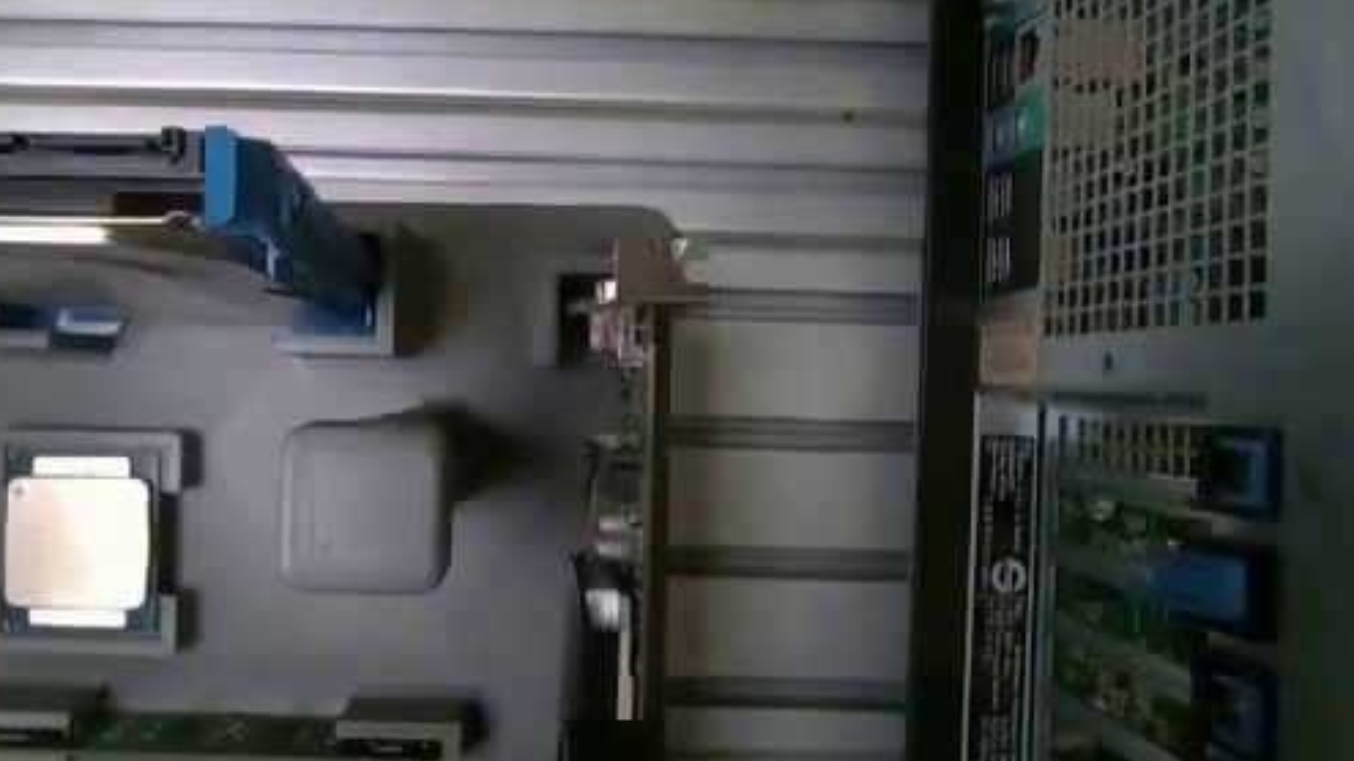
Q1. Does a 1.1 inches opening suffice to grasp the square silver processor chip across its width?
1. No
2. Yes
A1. 1.

